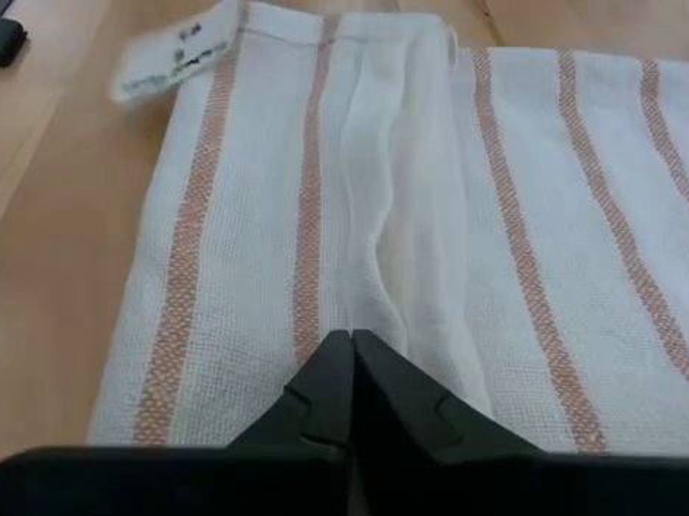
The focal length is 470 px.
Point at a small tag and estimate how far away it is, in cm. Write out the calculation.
Pixel: (176, 51)
Edge pixels: (113, 81), (236, 28)
Size in the image = √((236 − 113)² + (81 − 28)²) = 134 px
Real size ≈ 5.4 cm
Depth = focal length × real size / size in the image = 470 × 5.4 / 134 = 18.9 cm
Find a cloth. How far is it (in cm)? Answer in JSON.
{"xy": [490, 203], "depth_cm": 15.1}
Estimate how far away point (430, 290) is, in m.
0.127
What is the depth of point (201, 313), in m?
0.121
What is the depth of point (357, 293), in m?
0.127
